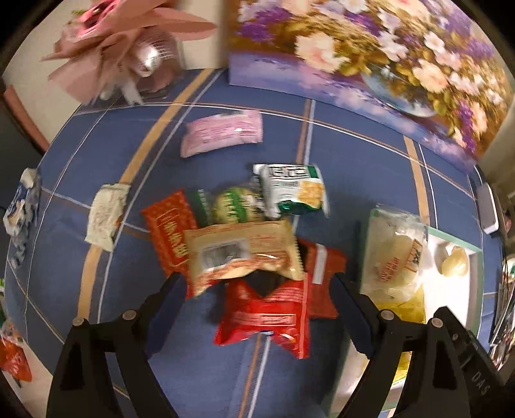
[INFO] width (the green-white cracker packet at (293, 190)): 0.07 m.
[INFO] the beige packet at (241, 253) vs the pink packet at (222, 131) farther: The pink packet.
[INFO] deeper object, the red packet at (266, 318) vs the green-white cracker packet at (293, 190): The green-white cracker packet.
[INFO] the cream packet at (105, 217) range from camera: 0.19 m.
